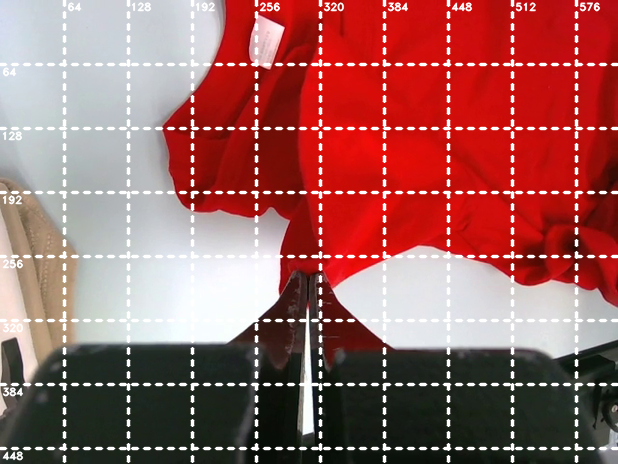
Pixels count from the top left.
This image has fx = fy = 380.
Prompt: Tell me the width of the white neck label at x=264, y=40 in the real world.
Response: about 17 mm

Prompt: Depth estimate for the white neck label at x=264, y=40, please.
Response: about 223 mm

